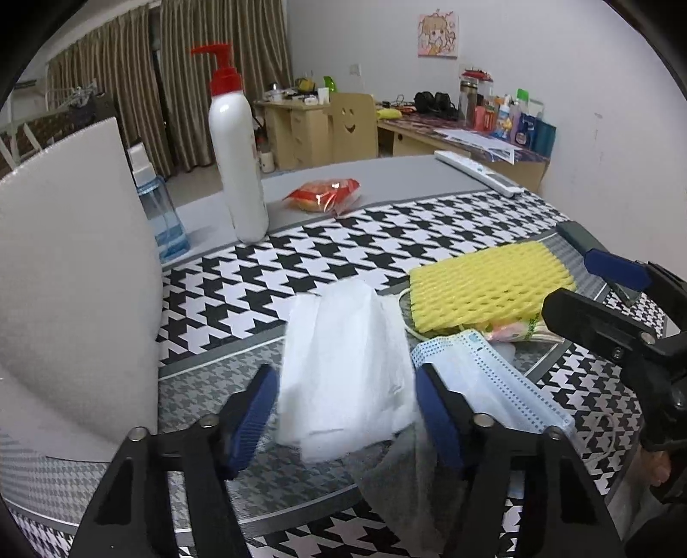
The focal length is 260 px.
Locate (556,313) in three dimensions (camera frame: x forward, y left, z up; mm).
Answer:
(72, -75, -5)

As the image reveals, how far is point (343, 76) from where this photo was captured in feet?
5.558

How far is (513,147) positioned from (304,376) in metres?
1.005

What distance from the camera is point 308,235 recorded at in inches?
10.10

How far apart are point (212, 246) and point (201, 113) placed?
3497 mm

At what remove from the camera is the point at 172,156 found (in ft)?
8.593

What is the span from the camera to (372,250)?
23.9 cm

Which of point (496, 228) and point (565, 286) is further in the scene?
point (496, 228)

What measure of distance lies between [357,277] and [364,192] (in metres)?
0.165

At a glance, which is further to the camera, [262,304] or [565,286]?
[262,304]

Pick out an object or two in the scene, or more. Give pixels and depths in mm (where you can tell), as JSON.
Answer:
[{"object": "grey cloth", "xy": [399, 477], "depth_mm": 96}, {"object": "blue face mask", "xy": [494, 386], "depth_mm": 108}, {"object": "tall white foam block", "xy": [73, 275]}, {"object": "houndstooth table", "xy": [344, 241], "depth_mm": 250}, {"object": "white tissue", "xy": [344, 369], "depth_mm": 125}]

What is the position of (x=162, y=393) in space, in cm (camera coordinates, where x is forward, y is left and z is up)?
(14.0, 12.4, -6.5)

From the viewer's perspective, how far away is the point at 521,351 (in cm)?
16.1

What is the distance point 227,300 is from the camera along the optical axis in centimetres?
19.9

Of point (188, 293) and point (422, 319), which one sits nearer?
point (422, 319)

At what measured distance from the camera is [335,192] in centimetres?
27.0

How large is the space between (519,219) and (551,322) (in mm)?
300

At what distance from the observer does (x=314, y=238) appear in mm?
253
